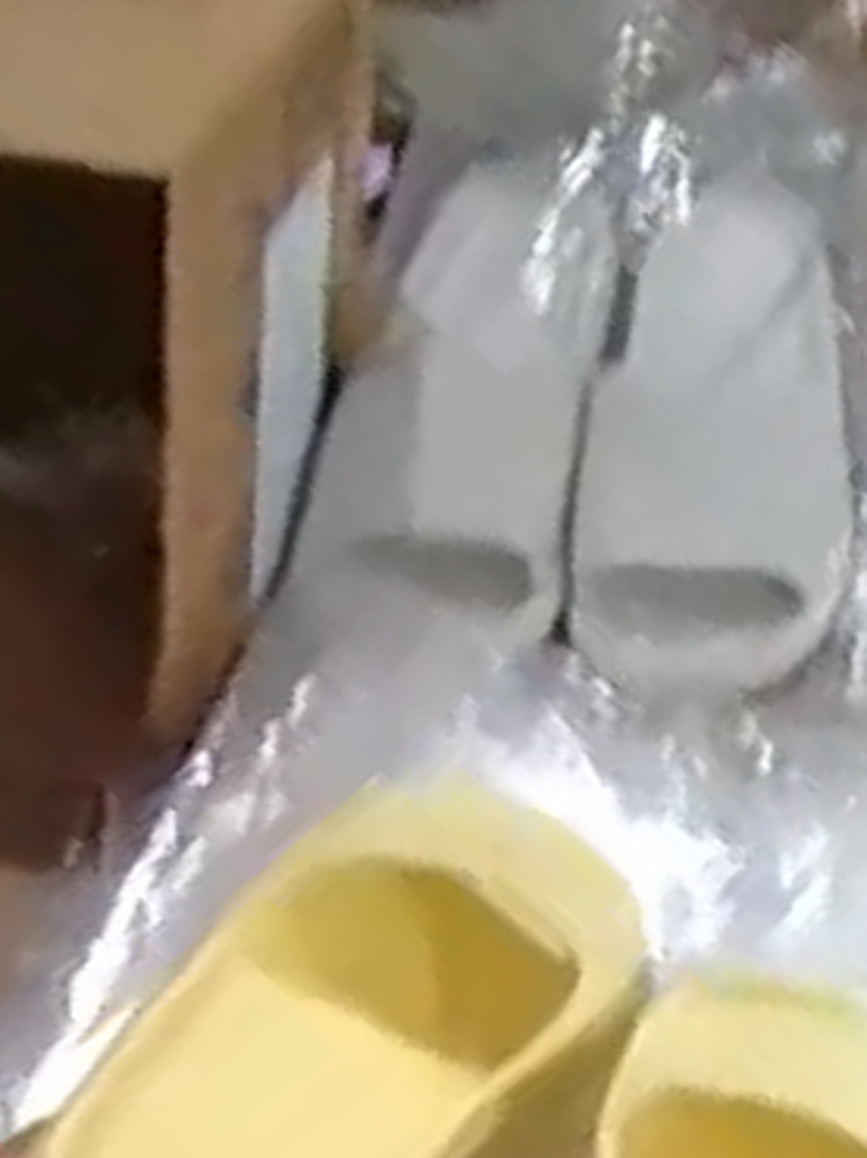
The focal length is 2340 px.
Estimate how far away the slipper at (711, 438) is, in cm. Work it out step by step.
Edges: (718, 180), (714, 697)
Physical size across the line of sight ≈ 21.0 cm
Size in pixels = √((718 − 714)² + (697 − 180)²) = 517 px
Distance from the camera = focal length × physical size / size in pixels = 2340 × 21.0 / 517 = 95.0 cm
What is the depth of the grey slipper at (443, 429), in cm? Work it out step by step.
Edges: (551, 158), (503, 640)
Physical size across the line of sight ≈ 19.1 cm
Size in pixels = √((551 − 503)² + (640 − 158)²) = 484 px
Distance from the camera = focal length × physical size / size in pixels = 2340 × 19.1 / 484 = 92.3 cm
